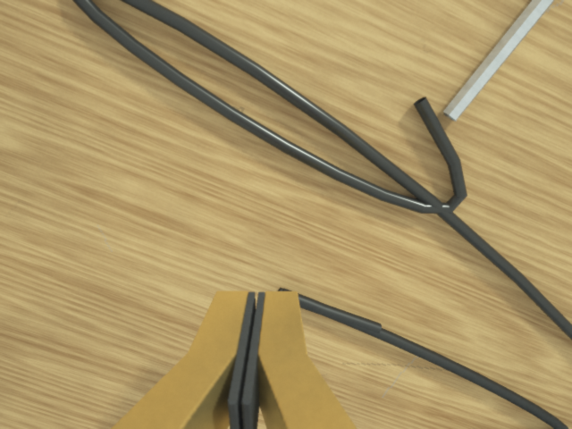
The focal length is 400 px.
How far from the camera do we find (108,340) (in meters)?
0.14

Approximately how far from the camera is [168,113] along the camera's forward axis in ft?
0.38

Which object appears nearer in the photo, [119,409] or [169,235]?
[169,235]

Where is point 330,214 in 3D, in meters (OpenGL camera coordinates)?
(0.014, 0.000, -0.126)

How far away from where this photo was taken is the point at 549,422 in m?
0.15

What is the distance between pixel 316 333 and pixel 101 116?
0.10 m

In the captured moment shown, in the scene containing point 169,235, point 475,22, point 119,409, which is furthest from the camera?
point 119,409

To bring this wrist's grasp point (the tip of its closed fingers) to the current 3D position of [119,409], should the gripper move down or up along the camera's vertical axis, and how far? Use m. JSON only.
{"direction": "down", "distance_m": 0.047}

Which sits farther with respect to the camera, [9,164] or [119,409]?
[119,409]

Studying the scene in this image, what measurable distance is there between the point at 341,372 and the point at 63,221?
10.9 centimetres

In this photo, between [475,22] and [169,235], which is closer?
[475,22]

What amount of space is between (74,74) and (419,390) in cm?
15.5

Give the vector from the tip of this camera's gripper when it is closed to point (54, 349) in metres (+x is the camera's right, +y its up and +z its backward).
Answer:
(-0.076, -0.021, -0.035)

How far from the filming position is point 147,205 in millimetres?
126

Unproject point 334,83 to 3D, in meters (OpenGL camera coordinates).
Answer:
(0.014, 0.036, -0.113)

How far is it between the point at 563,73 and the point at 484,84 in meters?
0.02

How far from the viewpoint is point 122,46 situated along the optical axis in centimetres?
10.7

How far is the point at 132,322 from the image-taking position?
141mm

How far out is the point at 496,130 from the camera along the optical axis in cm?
11.7

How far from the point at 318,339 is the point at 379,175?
0.06 m

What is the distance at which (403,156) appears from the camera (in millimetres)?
120

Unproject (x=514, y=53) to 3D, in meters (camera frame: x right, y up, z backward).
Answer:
(0.062, 0.044, -0.109)

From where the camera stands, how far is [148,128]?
0.12 metres

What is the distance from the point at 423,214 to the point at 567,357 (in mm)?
80

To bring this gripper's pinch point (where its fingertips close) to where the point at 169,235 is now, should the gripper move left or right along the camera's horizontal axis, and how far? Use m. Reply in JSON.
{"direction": "left", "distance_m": 0.030}

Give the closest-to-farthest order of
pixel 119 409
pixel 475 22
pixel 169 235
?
1. pixel 475 22
2. pixel 169 235
3. pixel 119 409

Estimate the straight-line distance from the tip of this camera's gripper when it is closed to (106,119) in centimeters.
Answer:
7.1
